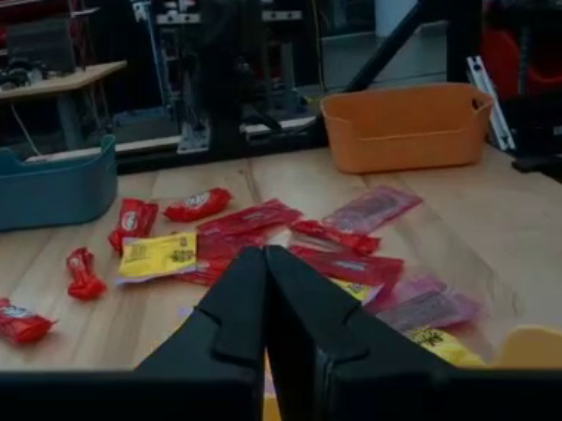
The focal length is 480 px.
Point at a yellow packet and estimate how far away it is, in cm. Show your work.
Position in the image: (158, 256)
Endpoints: (120, 263), (195, 252)
Apparent size = sqrt((195 - 120)^2 + (263 - 252)^2) = 76 px
Physical size ≈ 7.4 cm
Distance = focal length * physical size / apparent size = 480 * 7.4 / 76 = 46.7 cm
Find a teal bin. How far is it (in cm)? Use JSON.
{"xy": [18, 195], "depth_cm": 58.1}
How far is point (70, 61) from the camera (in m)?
2.99
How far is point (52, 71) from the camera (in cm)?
293.2
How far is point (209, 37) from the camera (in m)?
0.55
